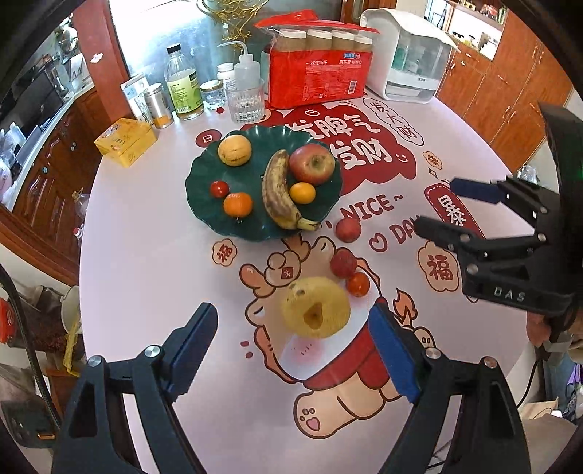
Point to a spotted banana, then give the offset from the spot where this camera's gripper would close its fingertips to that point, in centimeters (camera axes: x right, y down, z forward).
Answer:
(273, 193), offset (-2.1, -10.5, 15.6)

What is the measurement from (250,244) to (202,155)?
191 mm

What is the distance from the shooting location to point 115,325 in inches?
9.36

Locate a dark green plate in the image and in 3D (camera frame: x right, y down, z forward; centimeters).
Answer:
(204, 182), at (-13.7, -10.3, 33.0)

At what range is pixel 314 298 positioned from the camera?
213 mm

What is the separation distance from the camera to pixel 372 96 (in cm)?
52.0

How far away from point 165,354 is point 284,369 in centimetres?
19.3

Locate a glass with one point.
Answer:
(245, 100)

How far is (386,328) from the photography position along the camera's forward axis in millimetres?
93

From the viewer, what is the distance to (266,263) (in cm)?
28.9

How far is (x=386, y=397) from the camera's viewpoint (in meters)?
0.214

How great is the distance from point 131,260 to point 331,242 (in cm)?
30.2

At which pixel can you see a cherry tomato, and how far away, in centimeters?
(358,284), 25.8 centimeters

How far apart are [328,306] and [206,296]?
0.154m

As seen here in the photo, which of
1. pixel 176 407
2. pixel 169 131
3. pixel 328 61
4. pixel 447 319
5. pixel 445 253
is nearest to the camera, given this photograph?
pixel 176 407

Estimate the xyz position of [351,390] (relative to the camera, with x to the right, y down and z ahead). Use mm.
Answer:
(72, 170, 220)

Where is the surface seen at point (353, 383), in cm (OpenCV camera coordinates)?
(7.5, 16.2, 22.4)

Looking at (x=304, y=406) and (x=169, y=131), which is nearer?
(x=304, y=406)

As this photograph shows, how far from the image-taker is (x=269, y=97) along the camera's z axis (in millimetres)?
423

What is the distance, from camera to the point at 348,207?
13.05 inches

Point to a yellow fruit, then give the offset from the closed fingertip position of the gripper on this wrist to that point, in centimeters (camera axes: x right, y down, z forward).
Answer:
[235,150], offset (-8.4, -18.4, 18.8)

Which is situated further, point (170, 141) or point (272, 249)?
point (170, 141)

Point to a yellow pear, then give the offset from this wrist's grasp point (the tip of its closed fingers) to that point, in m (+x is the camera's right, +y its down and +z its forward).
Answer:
(315, 307), offset (0.025, 0.024, 0.083)
